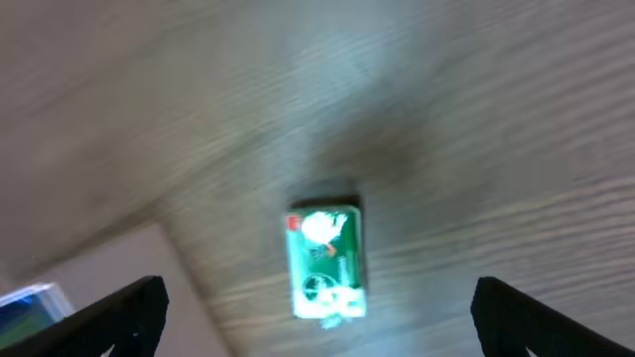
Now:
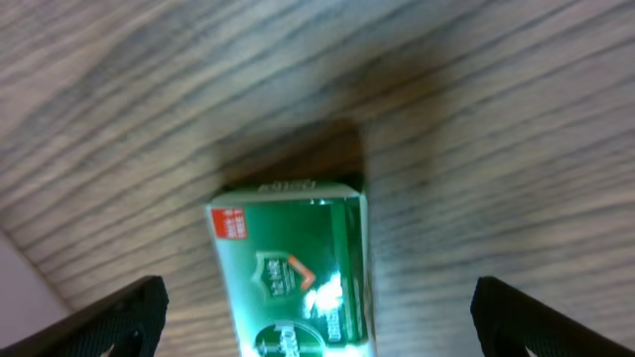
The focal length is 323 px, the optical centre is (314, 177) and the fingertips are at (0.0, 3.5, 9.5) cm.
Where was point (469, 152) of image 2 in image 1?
[421, 187]
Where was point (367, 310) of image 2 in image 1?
[362, 270]
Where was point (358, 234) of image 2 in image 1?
[356, 228]
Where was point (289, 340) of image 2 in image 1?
[319, 285]
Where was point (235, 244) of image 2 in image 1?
[297, 233]
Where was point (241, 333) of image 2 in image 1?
[295, 281]
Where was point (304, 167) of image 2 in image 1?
[330, 198]
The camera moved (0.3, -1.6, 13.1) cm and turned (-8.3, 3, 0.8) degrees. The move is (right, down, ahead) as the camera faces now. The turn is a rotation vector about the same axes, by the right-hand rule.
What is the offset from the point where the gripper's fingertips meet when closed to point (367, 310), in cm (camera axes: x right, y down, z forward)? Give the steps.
Match in image 1: (362, 270)
Lens distortion: small
Corrected for the turn = (362, 270) rotated by (8.3, -3, -0.8) degrees = (345, 220)
Shift in y = 220 − 310 = -90 px
Pixels from centre = 220 − 177 = 43 px
Depth = (focal length × move down − pixels from centre × move ahead) / shift = (323 × (-1.6) − 43 × 13.1) / (-90) = (-516.8 − 563.3) / (-90) = -1080.1 / (-90) = 12.0 cm
Right of the camera = (x − centre x) × depth / focal length = (367 − 314) × 12.0 / 323 = 2.0 cm
Down from the camera = (y − centre y) × depth / focal length = (310 − 177) × 12.0 / 323 = 4.9 cm
Offset = (right, down, depth) − fingertips = (2.0, 4.9, 12.0) − (0.0, 3.5, 9.5) = (2.0, 1.4, 2.5) cm
Would the fingertips close on that exact spot? no
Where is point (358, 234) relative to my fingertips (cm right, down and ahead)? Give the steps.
Match in image 1: (356, 228)
Lens distortion: small
Corrected for the turn = (356, 228) rotated by (8.3, -3, -0.8) degrees = (339, 180)
Shift in y = 180 − 234 = -54 px
Pixels from centre = 180 − 177 = 3 px
Depth = (focal length × move down − pixels from centre × move ahead) / shift = (323 × (-1.6) − 3 × 13.1) / (-54) = (-516.8 − 39.3) / (-54) = -556.1 / (-54) = 10.3 cm
Right of the camera = (x − centre x) × depth / focal length = (358 − 314) × 10.3 / 323 = 1.4 cm
Down from the camera = (y − centre y) × depth / focal length = (234 − 177) × 10.3 / 323 = 1.8 cm
Offset = (right, down, depth) − fingertips = (1.4, 1.8, 10.3) − (0.0, 3.5, 9.5) = (1.4, -1.7, 0.8) cm
Would the fingertips close on that exact spot? maybe
